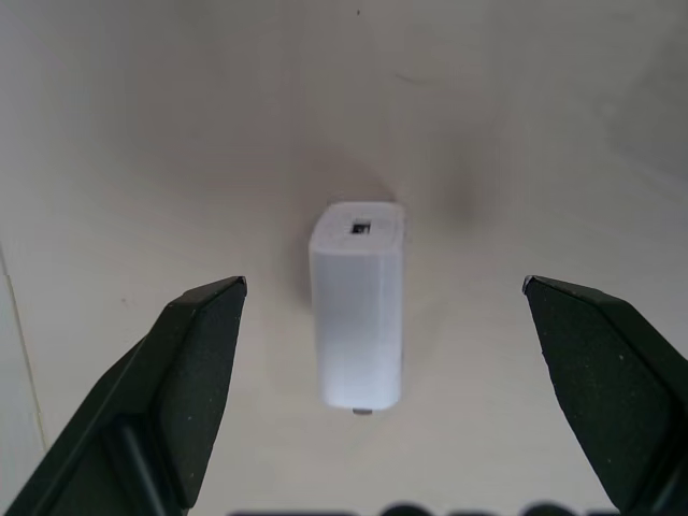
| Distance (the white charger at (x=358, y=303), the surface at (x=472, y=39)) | 0.07m |
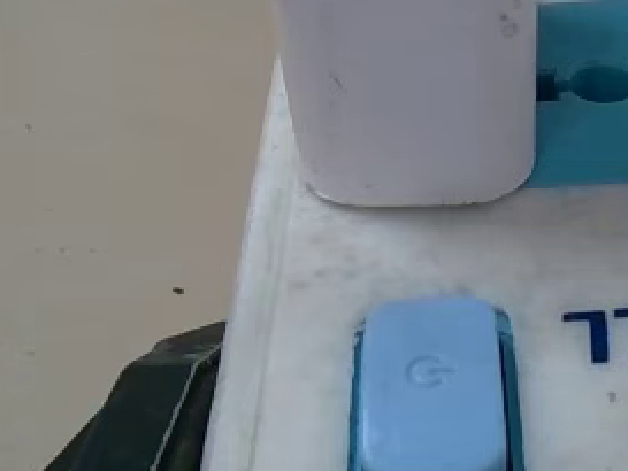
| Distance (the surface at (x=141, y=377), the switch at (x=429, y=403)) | 0.03m |
